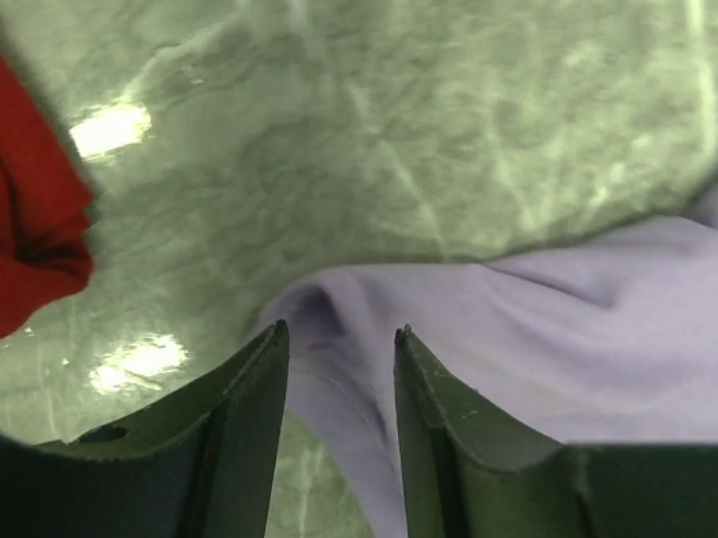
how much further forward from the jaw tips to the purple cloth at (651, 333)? 32 mm
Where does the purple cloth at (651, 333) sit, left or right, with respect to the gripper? right
